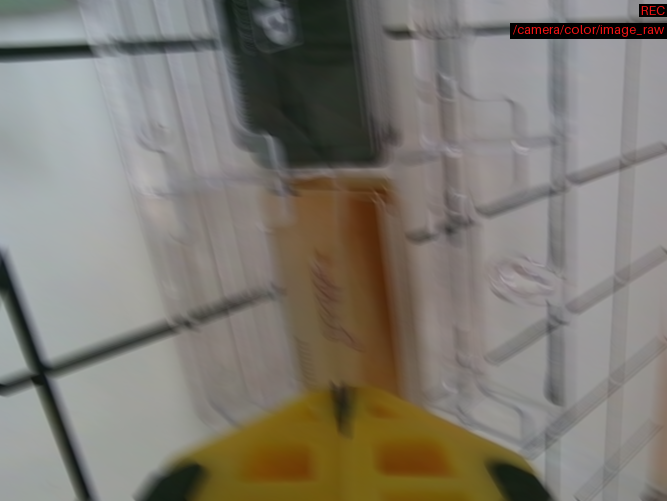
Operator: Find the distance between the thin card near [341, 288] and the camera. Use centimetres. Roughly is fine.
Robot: ~14 cm
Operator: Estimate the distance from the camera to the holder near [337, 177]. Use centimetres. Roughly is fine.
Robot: ~13 cm
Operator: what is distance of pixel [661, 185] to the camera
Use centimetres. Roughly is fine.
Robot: ~39 cm
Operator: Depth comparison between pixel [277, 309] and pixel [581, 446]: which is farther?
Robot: pixel [581, 446]
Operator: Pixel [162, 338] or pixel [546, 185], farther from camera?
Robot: pixel [546, 185]
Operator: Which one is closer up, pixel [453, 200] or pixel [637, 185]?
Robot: pixel [453, 200]
